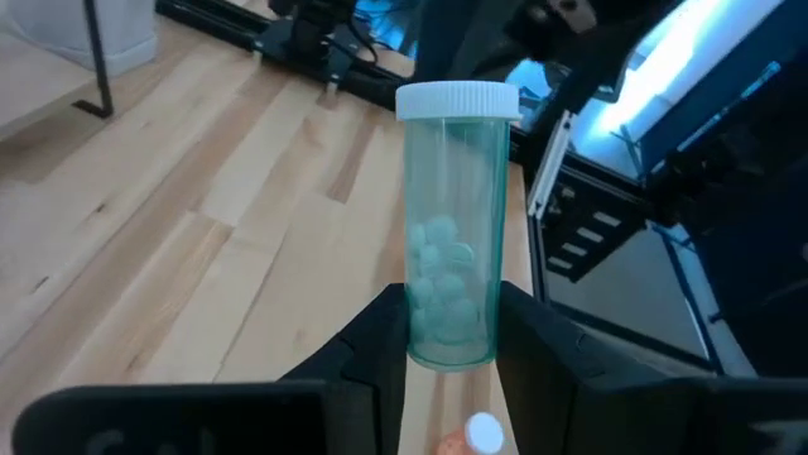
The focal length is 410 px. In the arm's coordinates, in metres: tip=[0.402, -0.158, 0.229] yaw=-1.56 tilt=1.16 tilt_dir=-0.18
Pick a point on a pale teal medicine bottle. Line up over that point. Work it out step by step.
Pale teal medicine bottle: pixel (458, 114)
Going straight down, the gripper lands at: (445, 303)
Offset right in the picture ≈ -0.020 m (measured parallel to the ground, though from here the point appears right of the landing spot)
Offset up in the picture ≈ 0.008 m
Picture right, in the arm's axes = (cos(yaw), sin(yaw)) = (cos(-1.56), sin(-1.56)) = (0.011, -1.000)
Picture up, in the arm's axes = (-sin(yaw), cos(yaw)) = (1.000, 0.011)
Move = offset right · picture right + offset up · picture up = -0.020 · (0.011, -1.000) + 0.008 · (1.000, 0.011) = (0.008, 0.020) m
New position = tip + move = (0.402, -0.158) + (0.008, 0.020) = (0.410, -0.138) m
Length of the move = √(0.008² + 0.020²) = 0.022 m
Lined up already (within 0.02 m)? 0.022 ≥ 0.02, so no
